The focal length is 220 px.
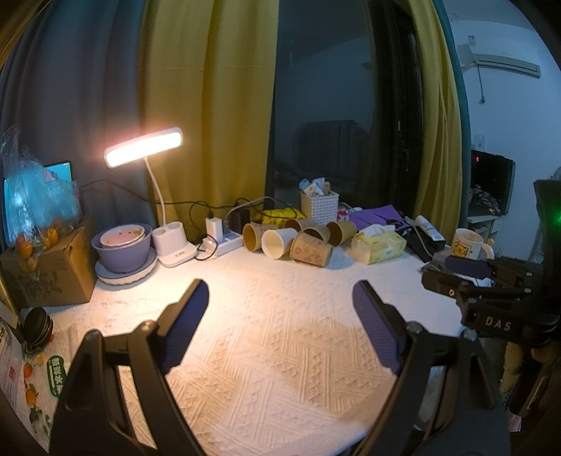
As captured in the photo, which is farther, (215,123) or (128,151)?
(215,123)

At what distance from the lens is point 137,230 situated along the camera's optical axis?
17.91 inches

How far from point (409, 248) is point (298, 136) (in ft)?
2.041

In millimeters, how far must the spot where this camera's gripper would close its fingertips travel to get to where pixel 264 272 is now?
354

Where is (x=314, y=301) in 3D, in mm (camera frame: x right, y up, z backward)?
(68, -140, -383)

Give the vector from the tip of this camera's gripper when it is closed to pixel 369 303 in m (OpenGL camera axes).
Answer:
(0.045, -0.003, 0.036)

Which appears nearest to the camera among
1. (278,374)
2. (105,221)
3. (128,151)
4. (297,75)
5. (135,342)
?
(135,342)

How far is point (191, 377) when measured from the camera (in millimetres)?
219

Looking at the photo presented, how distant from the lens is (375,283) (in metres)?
0.419

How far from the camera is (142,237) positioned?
1.376ft

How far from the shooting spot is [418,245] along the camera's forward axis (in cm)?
50.5

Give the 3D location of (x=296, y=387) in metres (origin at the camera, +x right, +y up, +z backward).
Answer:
(0.023, -0.206, -0.218)

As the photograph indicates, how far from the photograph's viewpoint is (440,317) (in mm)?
295

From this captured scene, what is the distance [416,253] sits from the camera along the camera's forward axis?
494mm

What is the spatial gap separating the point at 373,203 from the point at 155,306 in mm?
1249

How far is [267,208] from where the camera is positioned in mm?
722

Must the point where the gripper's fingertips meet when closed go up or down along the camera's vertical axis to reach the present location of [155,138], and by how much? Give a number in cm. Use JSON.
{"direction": "up", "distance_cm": 19.2}

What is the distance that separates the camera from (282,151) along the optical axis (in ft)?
2.753

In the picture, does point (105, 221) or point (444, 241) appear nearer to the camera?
point (105, 221)

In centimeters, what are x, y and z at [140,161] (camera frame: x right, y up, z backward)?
(-33.3, 15.7, -42.2)

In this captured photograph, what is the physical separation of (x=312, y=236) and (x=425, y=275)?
1.141ft

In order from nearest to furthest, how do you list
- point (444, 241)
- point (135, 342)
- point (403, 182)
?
point (135, 342) → point (444, 241) → point (403, 182)

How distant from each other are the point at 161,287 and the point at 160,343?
1.289 ft

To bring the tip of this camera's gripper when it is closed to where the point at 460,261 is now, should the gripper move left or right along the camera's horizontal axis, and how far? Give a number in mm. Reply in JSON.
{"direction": "right", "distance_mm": 192}

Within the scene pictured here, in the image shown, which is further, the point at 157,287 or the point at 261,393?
the point at 157,287

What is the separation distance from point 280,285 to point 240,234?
23.0 centimetres

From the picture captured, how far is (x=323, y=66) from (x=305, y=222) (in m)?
0.811
